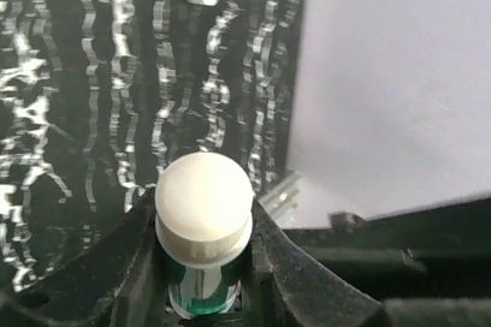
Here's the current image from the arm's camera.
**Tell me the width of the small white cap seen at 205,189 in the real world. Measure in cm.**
It measures about 1.7 centimeters.

